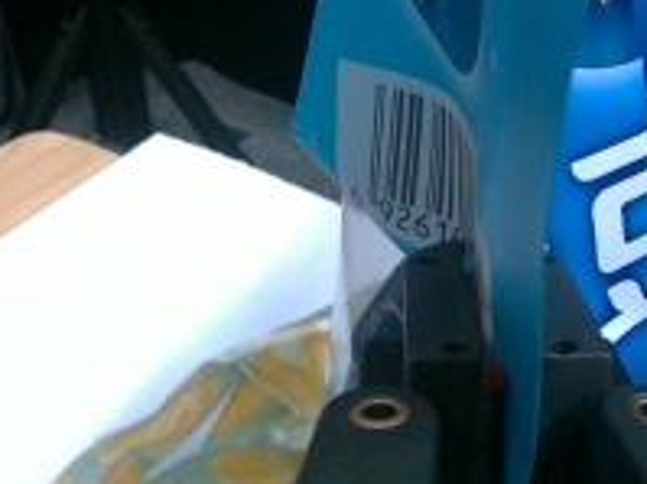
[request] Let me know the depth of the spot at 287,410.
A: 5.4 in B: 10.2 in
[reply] B
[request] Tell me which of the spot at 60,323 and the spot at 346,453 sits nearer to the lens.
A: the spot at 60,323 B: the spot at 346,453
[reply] B
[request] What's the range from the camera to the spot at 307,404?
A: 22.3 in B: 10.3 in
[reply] B
